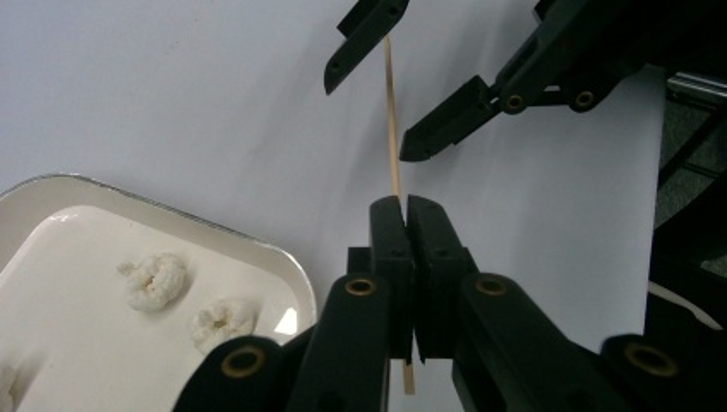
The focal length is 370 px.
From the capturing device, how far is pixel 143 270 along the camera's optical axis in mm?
152

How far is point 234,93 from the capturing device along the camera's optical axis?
201 millimetres

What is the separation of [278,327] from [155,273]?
55 mm

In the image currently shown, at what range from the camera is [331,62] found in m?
0.133

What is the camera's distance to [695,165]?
852mm

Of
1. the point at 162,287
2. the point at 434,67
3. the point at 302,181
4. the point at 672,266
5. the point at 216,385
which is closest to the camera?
the point at 216,385

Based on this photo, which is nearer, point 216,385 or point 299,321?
point 216,385

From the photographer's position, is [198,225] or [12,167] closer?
[198,225]

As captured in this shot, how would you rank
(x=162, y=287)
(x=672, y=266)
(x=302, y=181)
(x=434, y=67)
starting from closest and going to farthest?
(x=162, y=287), (x=302, y=181), (x=434, y=67), (x=672, y=266)

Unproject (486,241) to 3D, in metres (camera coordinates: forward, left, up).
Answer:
(0.167, -0.055, -0.016)

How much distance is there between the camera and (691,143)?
65.7 cm

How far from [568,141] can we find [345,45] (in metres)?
0.124

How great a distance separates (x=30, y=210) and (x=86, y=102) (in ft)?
0.224

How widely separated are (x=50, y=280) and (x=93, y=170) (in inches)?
2.18

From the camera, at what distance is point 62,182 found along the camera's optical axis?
163 millimetres

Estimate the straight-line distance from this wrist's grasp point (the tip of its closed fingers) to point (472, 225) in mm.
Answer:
69

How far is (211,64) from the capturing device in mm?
209

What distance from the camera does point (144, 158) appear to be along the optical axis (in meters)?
0.186

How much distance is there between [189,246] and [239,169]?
0.044 metres

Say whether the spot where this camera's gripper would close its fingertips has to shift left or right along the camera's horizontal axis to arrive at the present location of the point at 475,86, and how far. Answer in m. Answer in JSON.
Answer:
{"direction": "right", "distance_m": 0.032}

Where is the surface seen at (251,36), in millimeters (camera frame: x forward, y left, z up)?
(216, 66, 99)

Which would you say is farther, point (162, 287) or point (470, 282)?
point (162, 287)

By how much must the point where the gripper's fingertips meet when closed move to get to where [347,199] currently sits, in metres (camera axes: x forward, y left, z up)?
(0.062, 0.017, 0.010)

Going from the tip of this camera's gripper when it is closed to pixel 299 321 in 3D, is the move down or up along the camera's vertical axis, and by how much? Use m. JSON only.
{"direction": "down", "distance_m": 0.040}

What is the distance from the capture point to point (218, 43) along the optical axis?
215mm

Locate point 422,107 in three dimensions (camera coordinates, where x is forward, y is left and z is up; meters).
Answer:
(0.194, -0.031, 0.052)

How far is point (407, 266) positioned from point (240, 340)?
0.034 metres
